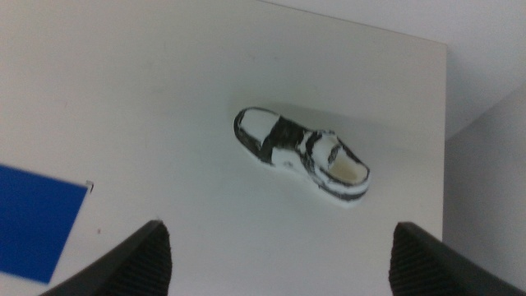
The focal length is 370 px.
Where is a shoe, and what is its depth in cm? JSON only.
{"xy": [302, 154], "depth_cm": 38.2}
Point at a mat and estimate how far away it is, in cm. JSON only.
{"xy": [34, 222], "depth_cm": 38.8}
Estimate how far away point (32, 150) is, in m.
0.42
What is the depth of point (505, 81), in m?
0.56
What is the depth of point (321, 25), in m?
0.53
